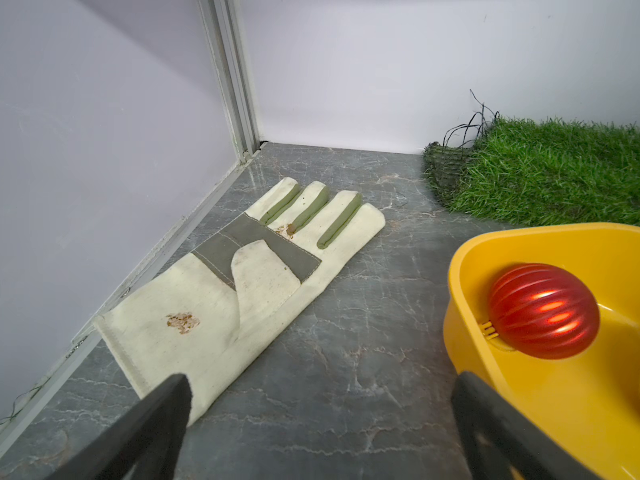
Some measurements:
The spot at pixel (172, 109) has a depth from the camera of 340 mm.
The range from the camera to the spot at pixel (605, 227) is 184 mm.
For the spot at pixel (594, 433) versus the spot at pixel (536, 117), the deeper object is the spot at pixel (536, 117).
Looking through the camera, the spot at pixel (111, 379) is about 195 mm away.
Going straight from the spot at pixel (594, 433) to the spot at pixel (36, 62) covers 459 mm.
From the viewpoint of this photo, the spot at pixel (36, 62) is 209 mm away.
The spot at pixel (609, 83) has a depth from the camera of 324 mm.
